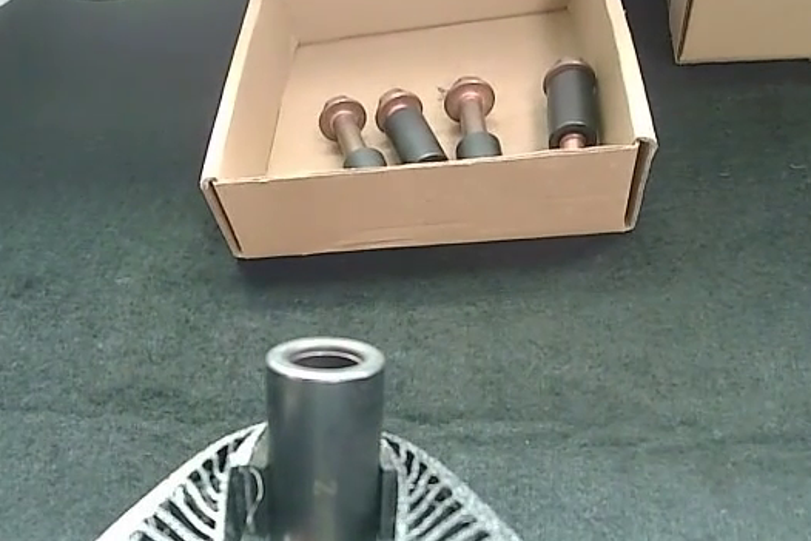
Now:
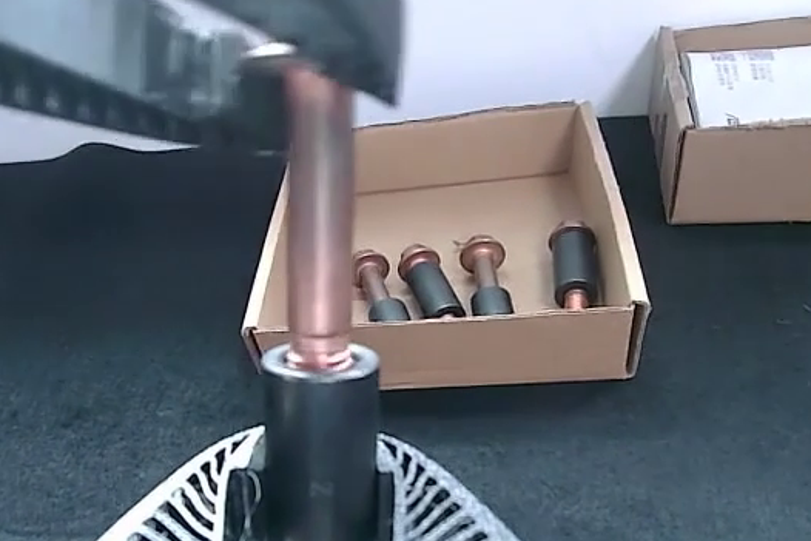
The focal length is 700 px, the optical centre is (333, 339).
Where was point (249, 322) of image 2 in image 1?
[207, 174]
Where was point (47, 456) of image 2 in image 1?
out of view
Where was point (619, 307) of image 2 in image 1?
[621, 145]
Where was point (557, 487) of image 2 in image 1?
[546, 347]
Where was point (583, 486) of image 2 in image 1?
[574, 345]
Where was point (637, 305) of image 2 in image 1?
[642, 143]
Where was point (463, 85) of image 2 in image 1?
out of view
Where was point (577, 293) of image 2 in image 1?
[574, 138]
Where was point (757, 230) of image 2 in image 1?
[773, 69]
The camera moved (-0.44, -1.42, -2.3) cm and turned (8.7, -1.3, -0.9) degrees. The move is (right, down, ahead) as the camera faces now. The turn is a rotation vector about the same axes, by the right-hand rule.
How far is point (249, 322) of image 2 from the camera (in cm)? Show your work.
Match in image 1: (207, 174)
Lens distortion: small
With the camera's turn undone = (207, 174) rotated by (-8.7, 1.3, 0.9) degrees = (228, 282)
Shift in y = 282 - 322 = -40 px
Pixels from centre = 282 - 339 = -57 px
Depth = (focal length * move down - pixels from centre * move ahead) / shift = (700 * (-1.42) - (-57) * (-2.3)) / (-40) = (-994 - 131.1) / (-40) = -1125.1 / (-40) = 28.1 cm
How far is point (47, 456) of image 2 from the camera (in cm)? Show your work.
Match in image 1: out of view, so can't triangulate
Depth ≈ 30.5 cm
